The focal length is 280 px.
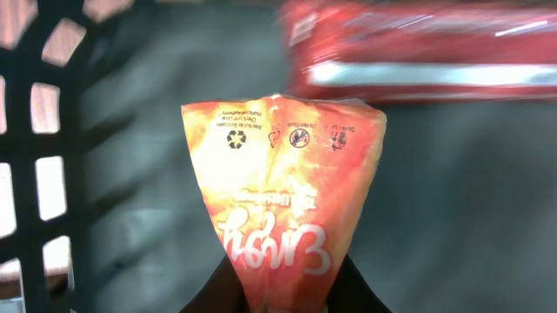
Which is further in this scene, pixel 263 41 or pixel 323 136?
pixel 263 41

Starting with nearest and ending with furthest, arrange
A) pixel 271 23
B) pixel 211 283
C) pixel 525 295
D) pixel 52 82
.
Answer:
1. pixel 211 283
2. pixel 52 82
3. pixel 271 23
4. pixel 525 295

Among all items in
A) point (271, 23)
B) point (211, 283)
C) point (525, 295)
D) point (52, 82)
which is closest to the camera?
point (211, 283)

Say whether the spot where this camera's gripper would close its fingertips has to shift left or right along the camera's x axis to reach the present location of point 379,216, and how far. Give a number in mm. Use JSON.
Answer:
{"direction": "right", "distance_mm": 58}

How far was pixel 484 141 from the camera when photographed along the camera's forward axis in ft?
0.537

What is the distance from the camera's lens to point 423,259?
6.53 inches

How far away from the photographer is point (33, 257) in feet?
0.388

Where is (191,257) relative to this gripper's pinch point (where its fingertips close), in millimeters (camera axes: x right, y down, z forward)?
(-46, 20, 55)

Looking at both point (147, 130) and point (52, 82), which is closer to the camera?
point (52, 82)

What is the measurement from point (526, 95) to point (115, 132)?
0.720 ft

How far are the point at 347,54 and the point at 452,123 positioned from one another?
0.259ft

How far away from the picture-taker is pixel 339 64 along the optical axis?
132 mm

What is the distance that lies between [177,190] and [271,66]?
8.2 cm

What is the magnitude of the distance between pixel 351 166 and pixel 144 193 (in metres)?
0.117

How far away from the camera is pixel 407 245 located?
0.164 metres

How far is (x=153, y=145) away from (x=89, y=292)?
0.082 m

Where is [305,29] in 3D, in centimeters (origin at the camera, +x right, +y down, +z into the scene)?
(1.1, -5.7, 12.5)

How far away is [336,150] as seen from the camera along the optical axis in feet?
0.229

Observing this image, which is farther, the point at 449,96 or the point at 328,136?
the point at 449,96

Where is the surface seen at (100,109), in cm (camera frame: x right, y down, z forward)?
(-8.9, -2.4, 13.8)

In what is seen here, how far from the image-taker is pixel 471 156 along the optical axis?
0.164 meters

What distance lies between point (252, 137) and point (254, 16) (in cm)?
9.4

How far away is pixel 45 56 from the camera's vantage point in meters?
0.114

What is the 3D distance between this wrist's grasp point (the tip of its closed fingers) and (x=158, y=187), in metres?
0.082

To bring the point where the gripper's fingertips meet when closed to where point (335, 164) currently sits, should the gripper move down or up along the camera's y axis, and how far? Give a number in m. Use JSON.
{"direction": "up", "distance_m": 0.032}

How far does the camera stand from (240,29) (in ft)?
0.470

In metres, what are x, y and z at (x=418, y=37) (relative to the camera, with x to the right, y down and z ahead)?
(0.064, -0.055, 0.130)
